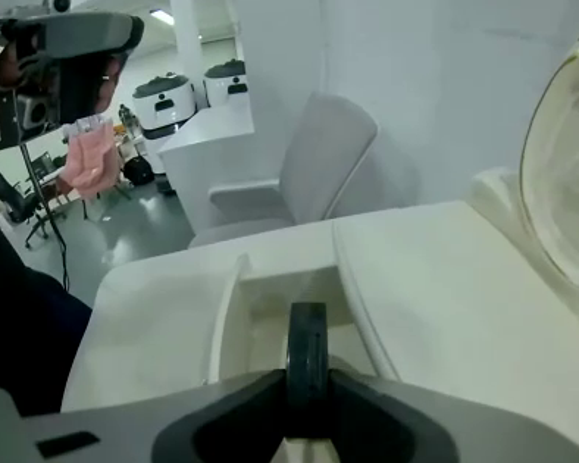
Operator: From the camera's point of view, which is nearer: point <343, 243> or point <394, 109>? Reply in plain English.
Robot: Of point <343, 243> and point <394, 109>, the shallower in depth is point <343, 243>.
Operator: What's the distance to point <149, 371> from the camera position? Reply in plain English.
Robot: Point <149, 371> lies at roughly 17.4 cm from the camera.
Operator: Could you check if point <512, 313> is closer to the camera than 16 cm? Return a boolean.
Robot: true
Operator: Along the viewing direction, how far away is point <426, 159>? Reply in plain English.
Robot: From the look of it, point <426, 159> is 29.8 cm from the camera.
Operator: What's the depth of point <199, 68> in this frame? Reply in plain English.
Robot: Point <199, 68> sits 168.6 cm from the camera.
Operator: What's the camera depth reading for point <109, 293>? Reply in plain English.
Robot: In this image, the depth of point <109, 293> is roughly 24.6 cm.
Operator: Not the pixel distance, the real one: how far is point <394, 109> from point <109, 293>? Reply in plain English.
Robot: The segment joining point <394, 109> and point <109, 293> has a length of 52.9 cm.
